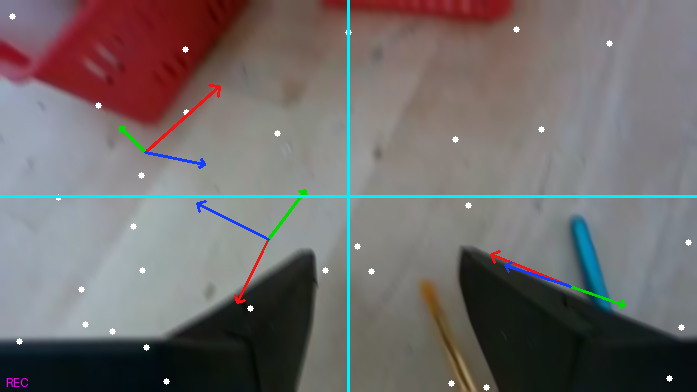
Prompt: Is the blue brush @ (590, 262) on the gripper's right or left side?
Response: right

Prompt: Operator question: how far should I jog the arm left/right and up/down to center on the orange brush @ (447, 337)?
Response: 2.1 centimeters to the right, 2.6 centimeters down

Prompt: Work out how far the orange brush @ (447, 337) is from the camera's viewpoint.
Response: approx. 11.5 centimeters

